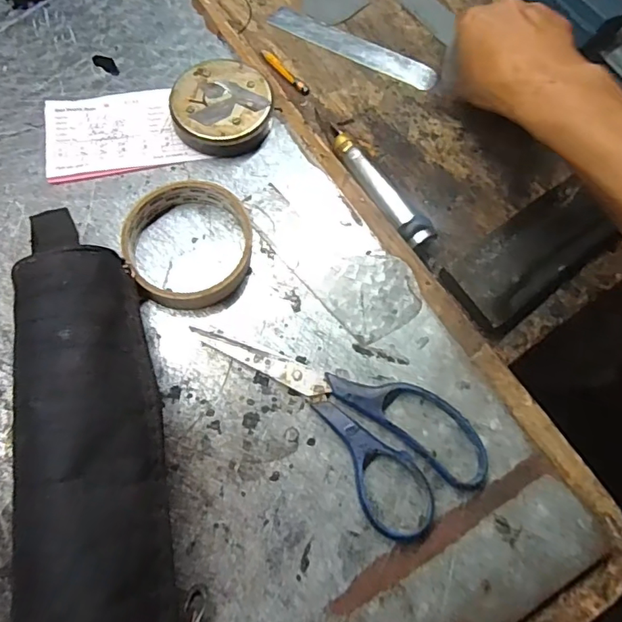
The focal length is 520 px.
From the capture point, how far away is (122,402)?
10.30 inches

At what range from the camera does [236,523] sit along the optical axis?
0.308 meters

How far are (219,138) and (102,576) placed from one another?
0.862 feet

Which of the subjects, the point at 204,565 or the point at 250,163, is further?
the point at 250,163

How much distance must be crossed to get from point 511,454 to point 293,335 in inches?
5.37

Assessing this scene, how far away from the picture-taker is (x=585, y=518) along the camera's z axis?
32.2 centimetres

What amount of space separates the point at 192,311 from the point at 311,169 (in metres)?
0.136

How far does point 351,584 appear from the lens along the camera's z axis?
0.306 m

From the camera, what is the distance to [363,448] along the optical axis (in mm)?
313

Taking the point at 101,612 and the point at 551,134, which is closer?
the point at 101,612

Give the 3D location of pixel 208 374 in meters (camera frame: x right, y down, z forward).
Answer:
(-0.065, 0.036, 0.327)

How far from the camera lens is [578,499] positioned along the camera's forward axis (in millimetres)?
332

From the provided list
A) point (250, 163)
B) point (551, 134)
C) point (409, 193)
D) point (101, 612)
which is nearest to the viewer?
point (101, 612)

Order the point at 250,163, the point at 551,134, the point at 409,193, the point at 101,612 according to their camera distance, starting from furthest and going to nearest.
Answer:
the point at 409,193 > the point at 250,163 > the point at 551,134 > the point at 101,612

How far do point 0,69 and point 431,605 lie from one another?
46.0cm

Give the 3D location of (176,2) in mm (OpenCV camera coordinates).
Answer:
(-117, -268, 402)

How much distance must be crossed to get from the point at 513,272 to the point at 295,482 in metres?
0.205

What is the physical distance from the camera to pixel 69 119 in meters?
0.357

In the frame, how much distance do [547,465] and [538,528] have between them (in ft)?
0.107

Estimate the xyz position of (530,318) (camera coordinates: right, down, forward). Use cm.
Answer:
(15.0, 0.0, 40.0)

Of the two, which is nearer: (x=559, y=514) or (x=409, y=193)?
(x=559, y=514)

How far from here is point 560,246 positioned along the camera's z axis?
1.309 feet

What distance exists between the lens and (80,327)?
25.9 cm
